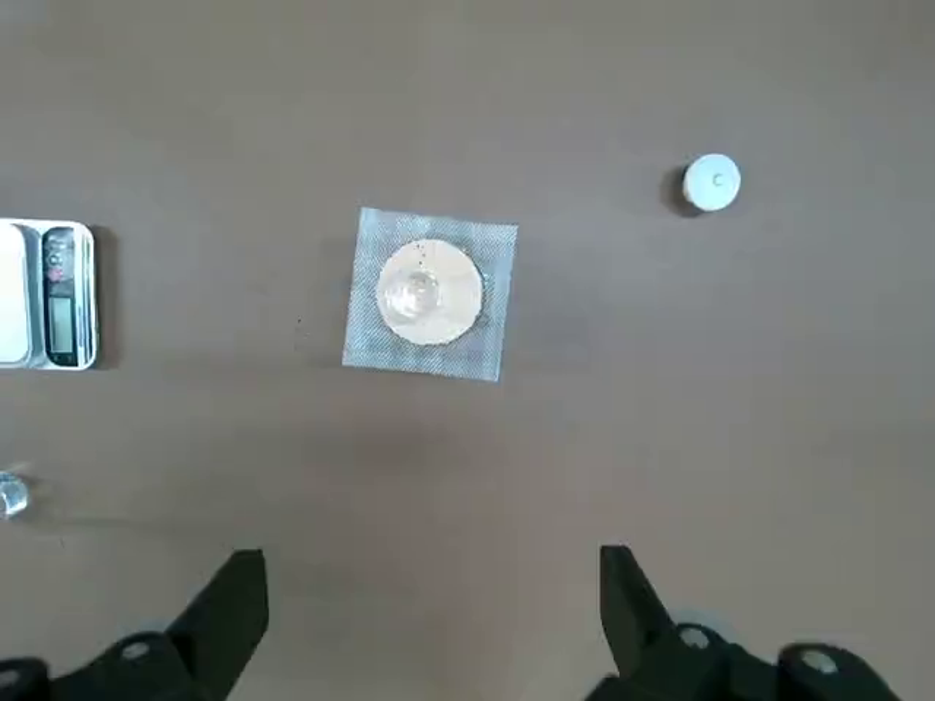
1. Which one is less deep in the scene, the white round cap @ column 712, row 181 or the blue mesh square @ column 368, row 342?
the blue mesh square
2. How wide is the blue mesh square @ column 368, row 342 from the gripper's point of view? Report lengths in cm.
12.5 centimeters
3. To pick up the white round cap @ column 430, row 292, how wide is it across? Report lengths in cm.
8.1 centimeters
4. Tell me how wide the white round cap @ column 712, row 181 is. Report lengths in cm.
5.0 centimeters
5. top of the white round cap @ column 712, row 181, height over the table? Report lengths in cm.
3.1 centimeters
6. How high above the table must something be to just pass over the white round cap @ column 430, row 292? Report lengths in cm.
13.8 centimeters
